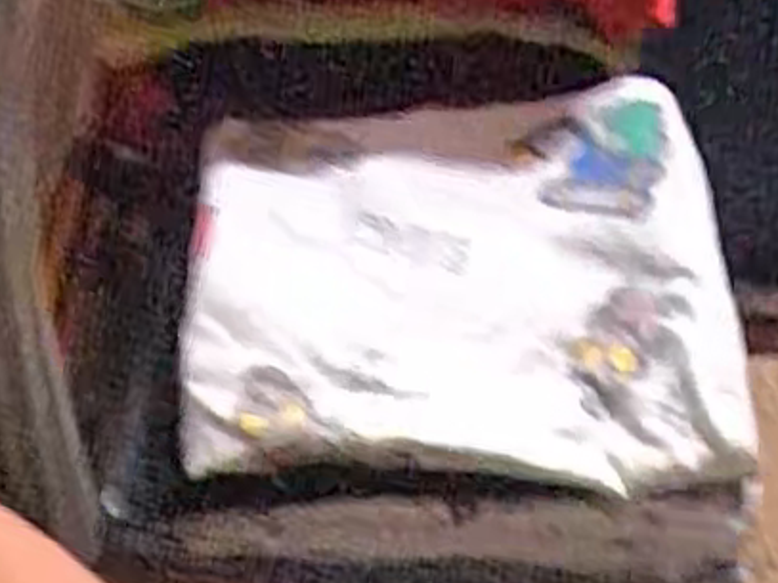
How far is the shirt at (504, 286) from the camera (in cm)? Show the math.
Edge pixels: (180, 322), (741, 322)
Real size ≈ 23.3 cm
Size in pixels = 741 - 180 = 561 px
Focal length ≈ 1250 px
Distance from the camera = focal length × real size / size in pixels = 1250 × 23.3 / 561 = 51.9 cm
